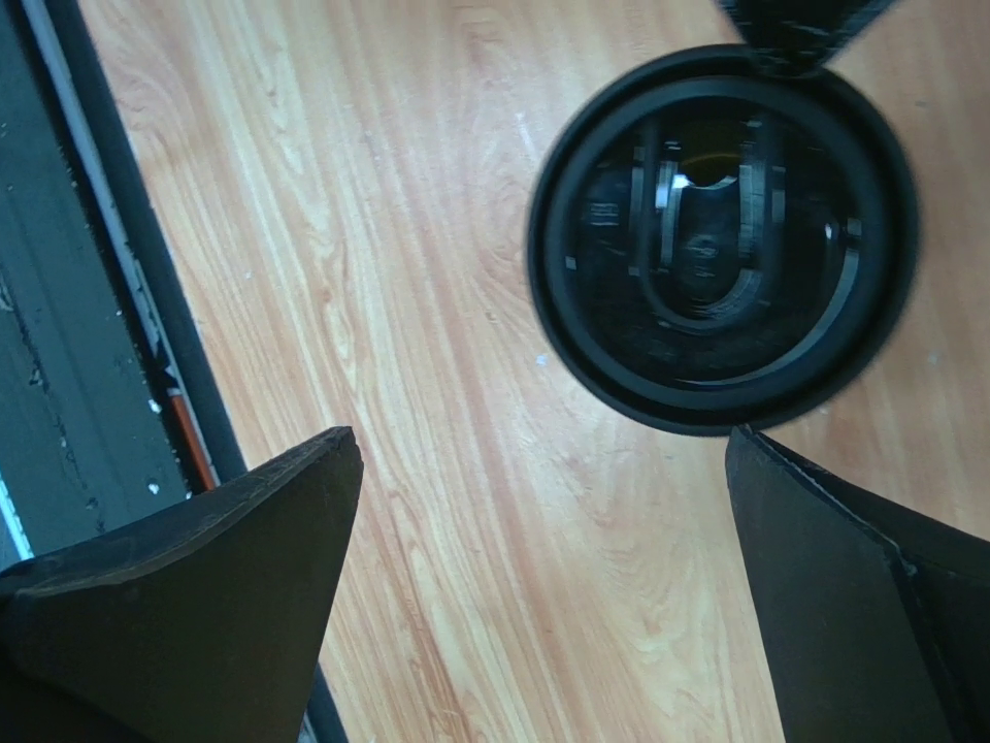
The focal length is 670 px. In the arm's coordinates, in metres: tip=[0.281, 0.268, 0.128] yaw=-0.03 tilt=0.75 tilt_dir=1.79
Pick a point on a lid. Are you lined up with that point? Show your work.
Lid: pixel (721, 232)
Where the gripper would land if lowered straight down: (613, 365)
Error right in the picture ≈ 0.038 m
Error up in the picture ≈ 0.046 m
Picture right, in the arm's axes = (cos(yaw), sin(yaw)) = (cos(-0.03), sin(-0.03)) = (1.000, -0.030)
Picture up, in the arm's axes = (-sin(yaw), cos(yaw)) = (0.030, 1.000)
Move = error right × picture right + error up × picture up = 0.038 × (1.000, -0.030) + 0.046 × (0.030, 1.000) = (0.039, 0.045) m
Target = tip + move = (0.281, 0.268) + (0.039, 0.045) = (0.320, 0.313) m
Distance to move = √(0.039² + 0.045²) = 0.060 m
Lined up (within 0.02 m)? 0.060 ≥ 0.02, so no
